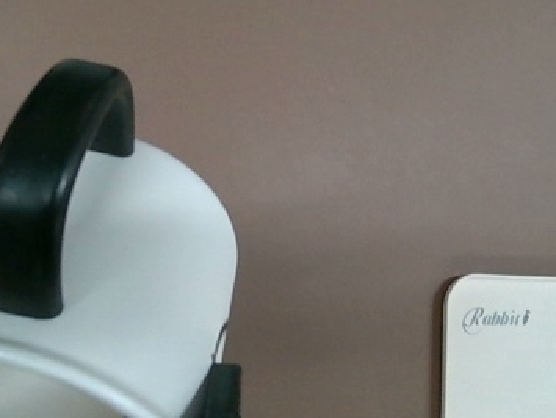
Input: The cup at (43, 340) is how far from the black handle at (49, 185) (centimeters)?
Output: 3.1
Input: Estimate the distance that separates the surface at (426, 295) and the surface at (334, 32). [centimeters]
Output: 27.9
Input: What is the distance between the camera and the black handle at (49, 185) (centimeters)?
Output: 10.5
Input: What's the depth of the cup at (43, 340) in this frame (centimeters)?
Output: 11.4
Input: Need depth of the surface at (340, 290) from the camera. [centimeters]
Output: 59.0
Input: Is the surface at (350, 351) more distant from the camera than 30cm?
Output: Yes.
